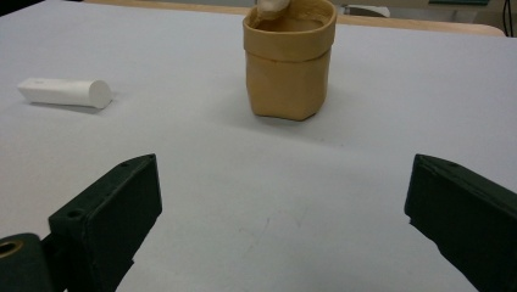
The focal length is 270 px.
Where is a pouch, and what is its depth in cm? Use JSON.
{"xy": [290, 63], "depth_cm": 18.1}
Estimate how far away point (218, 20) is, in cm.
40.3
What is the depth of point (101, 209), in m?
0.061
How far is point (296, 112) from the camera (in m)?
0.212
